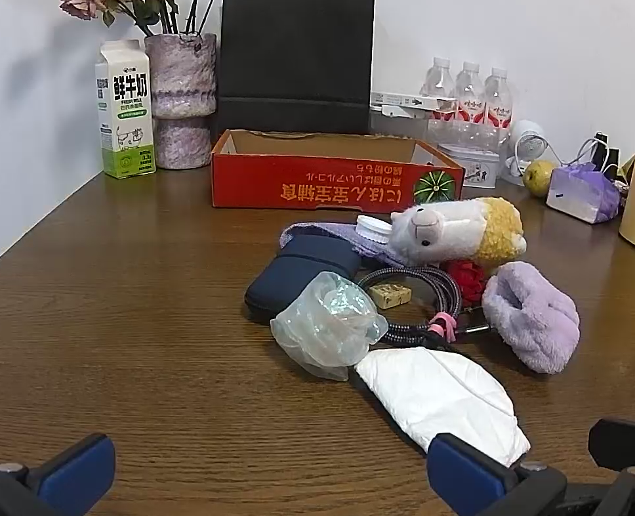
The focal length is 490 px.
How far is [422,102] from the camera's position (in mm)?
794

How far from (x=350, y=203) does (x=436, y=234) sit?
257 millimetres

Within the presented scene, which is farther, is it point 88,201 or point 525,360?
point 88,201

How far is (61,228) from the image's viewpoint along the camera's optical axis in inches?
21.25

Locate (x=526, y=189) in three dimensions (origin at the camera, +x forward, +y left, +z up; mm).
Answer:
(897, -411, 142)

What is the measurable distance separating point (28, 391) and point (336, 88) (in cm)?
68.2

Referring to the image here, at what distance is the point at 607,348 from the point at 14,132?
3.503 ft

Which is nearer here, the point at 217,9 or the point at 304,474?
the point at 304,474

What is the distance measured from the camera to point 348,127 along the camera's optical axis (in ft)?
2.691

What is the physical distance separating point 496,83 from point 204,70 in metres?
0.560

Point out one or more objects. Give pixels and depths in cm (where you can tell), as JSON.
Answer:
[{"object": "clear plastic bag", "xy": [327, 325]}, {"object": "purple fuzzy cloth", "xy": [530, 316], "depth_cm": 30.3}, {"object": "coiled cable", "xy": [412, 299]}, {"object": "milk carton", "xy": [126, 119], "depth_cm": 73.7}, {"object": "black paper bag", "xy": [297, 60], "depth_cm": 77.5}, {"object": "plush alpaca", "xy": [458, 230], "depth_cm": 38.9}]

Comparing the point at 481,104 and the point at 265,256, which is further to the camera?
the point at 481,104

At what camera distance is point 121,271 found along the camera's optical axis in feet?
1.433

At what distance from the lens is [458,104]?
0.888 m

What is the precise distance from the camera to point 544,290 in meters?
0.321

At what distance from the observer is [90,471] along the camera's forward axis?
108mm

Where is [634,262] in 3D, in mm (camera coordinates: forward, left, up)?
(582, -444, 7)

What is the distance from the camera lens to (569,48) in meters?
0.893
